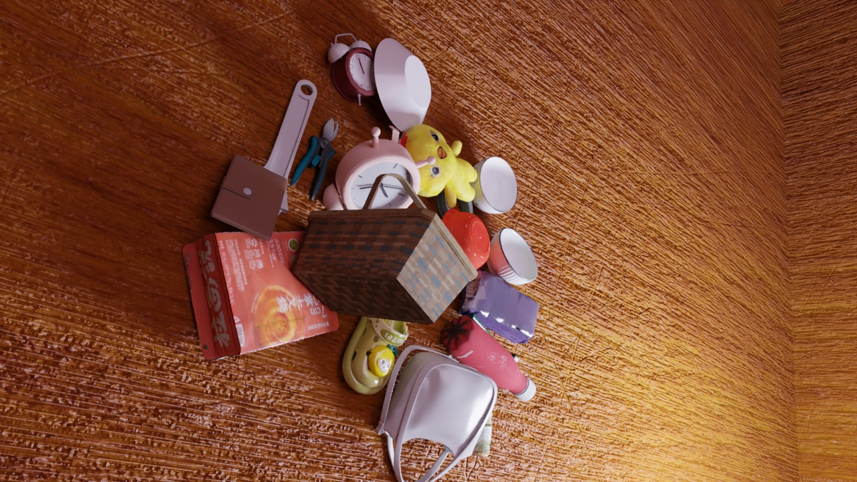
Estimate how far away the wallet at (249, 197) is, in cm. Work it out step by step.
Edge pixels: (264, 168), (237, 228)
Physical span across the view ~ 9.3 cm
Span in the image = sqrt((264 - 237)**2 + (228 - 168)**2) = 66 px
Focal length ~ 610 px
Depth = focal length * physical span / span in the image = 610 * 9.3 / 66 = 86.0 cm
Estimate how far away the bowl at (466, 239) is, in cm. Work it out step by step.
Edge pixels: (449, 208), (486, 262)
Physical span across the view ~ 11.8 cm
Span in the image = sqrt((486 - 449)**2 + (262 - 208)**2) = 65 px
Depth = focal length * physical span / span in the image = 610 * 11.8 / 65 = 110.7 cm
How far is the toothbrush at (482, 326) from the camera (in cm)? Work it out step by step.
Edge pixels: (472, 315), (519, 361)
Physical span across the view ~ 12.8 cm
Span in the image = sqrt((519 - 472)**2 + (361 - 315)**2) = 66 px
Depth = focal length * physical span / span in the image = 610 * 12.8 / 66 = 118.3 cm
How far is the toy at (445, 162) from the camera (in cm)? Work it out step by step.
Edge pixels: (423, 123), (452, 207)
Physical span across the view ~ 16.1 cm
Span in the image = sqrt((452 - 423)**2 + (207 - 123)**2) = 89 px
Depth = focal length * physical span / span in the image = 610 * 16.1 / 89 = 110.3 cm
